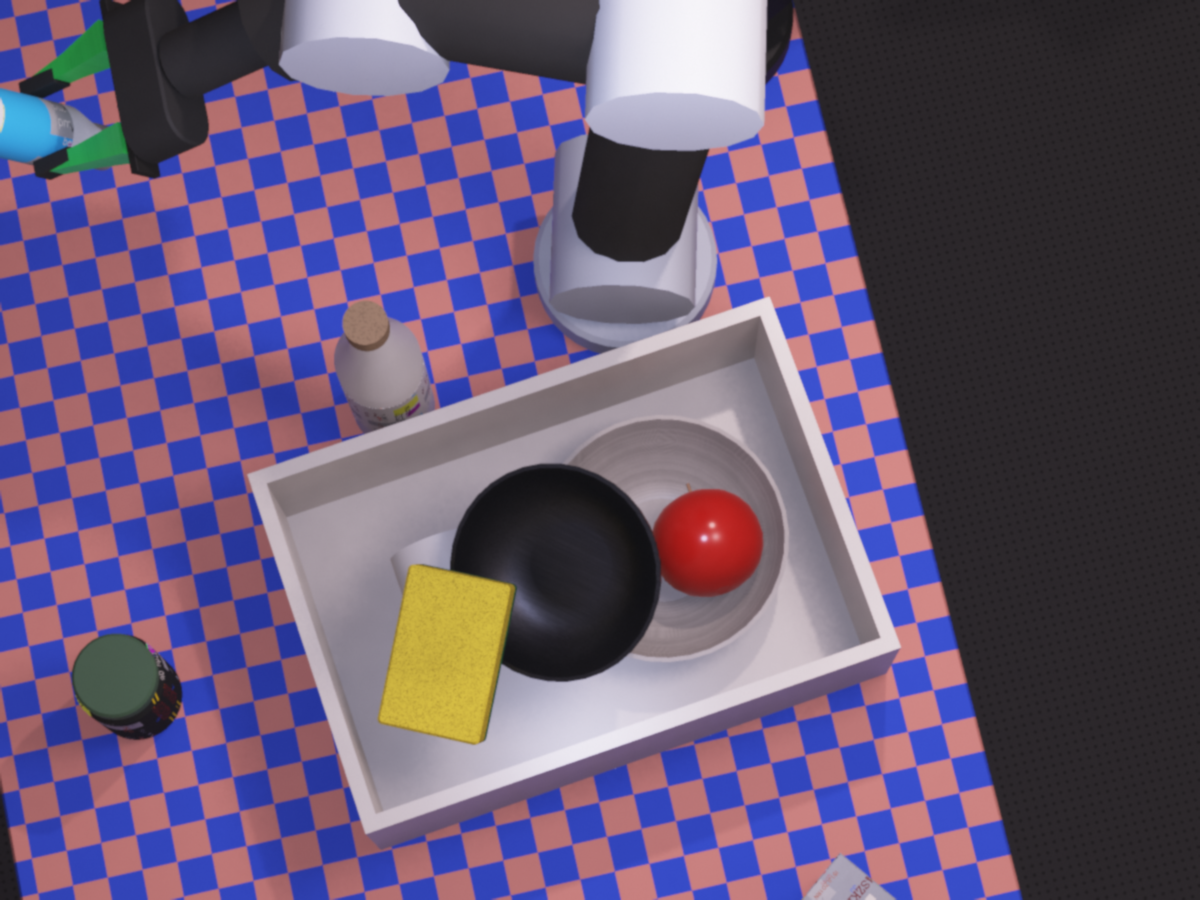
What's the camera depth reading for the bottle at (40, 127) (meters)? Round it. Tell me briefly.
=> It's about 1.9 m away.
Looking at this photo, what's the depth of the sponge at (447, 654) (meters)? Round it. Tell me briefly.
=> Roughly 2.0 m from the viewpoint.
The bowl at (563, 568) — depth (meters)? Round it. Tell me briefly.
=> Maybe 2.0 m.
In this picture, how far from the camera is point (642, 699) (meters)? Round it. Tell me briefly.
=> Close to 2.1 m.
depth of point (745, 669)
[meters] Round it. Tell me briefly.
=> Close to 2.1 m.
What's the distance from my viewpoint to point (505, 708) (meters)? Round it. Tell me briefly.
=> Point (505, 708) sits about 2.1 m away.
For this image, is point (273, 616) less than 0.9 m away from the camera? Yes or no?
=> No.
